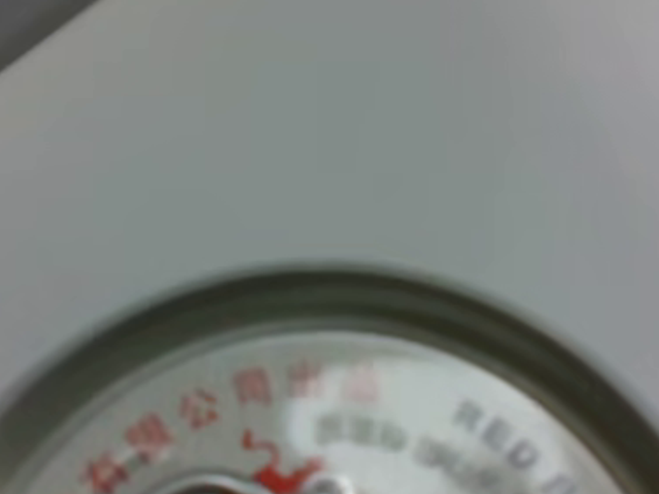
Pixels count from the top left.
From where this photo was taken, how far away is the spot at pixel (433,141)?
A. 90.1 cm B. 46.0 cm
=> B.
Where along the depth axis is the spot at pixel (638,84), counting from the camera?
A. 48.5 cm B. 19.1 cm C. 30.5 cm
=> A.
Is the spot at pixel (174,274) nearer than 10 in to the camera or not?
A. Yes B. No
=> B.
